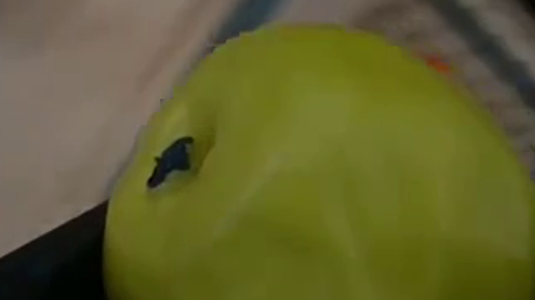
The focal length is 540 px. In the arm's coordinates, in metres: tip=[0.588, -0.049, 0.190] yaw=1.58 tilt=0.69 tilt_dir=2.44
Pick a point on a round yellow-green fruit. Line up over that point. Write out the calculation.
Round yellow-green fruit: at (326, 223)
Spot straight below the gripper: (318, 230)
Error right in the image: about -0.019 m
Error up in the image: about 0.001 m
Image right, in the arm's axes = (cos(yaw), sin(yaw)) = (cos(1.58), sin(1.58)) = (-0.009, 1.000)
Image up, in the arm's axes = (-sin(yaw), cos(yaw)) = (-1.000, -0.009)
Move = error right * image right + error up * image up = -0.019 * (-0.009, 1.000) + 0.001 * (-1.000, -0.009) = (-0.001, -0.019) m
New position = tip + move = (0.588, -0.049) + (-0.001, -0.019) = (0.587, -0.068) m
Length of the move = sqrt((-0.001)^2 + (-0.019)^2) = 0.019 m
Lined up before the move (within 0.02 m)? 0.019 < 0.02, so yes
